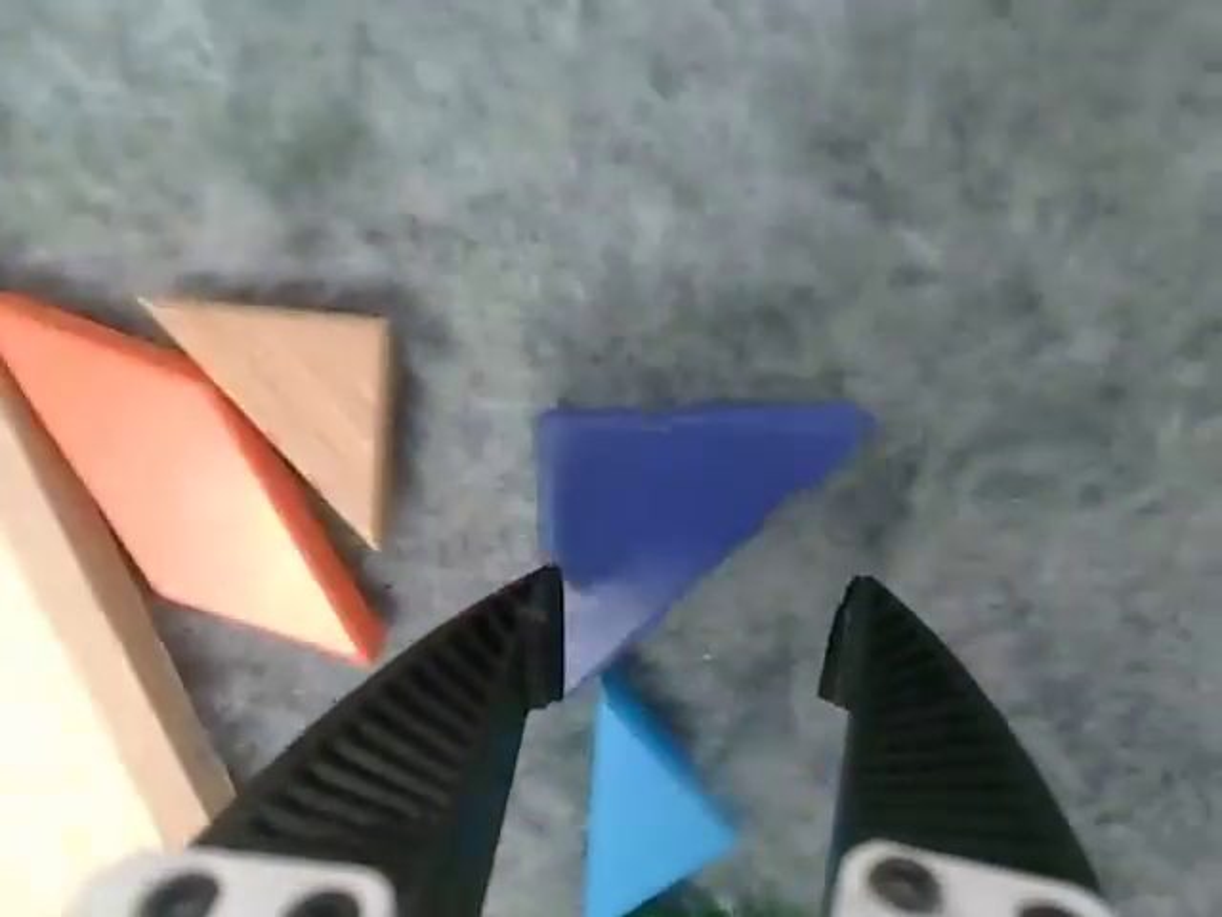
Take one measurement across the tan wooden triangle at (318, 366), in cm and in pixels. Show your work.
Actual span ≈ 2.4 cm
Edge pixels: (257, 424), (373, 316)
Span in pixels = sqrt((373 - 257)^2 + (424 - 316)^2) = 158 px
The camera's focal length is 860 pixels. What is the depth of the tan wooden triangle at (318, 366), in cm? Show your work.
Depth = focal length * actual span / span in pixels = 860 * 2.4 / 158 = 13.1 cm
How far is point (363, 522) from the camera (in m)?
0.130
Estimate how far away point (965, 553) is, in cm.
13.5
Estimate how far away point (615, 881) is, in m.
0.148
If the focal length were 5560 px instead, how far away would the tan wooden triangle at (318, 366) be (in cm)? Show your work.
Depth = focal length * actual span / span in pixels = 5560 * 2.4 / 158 = 84.5 cm
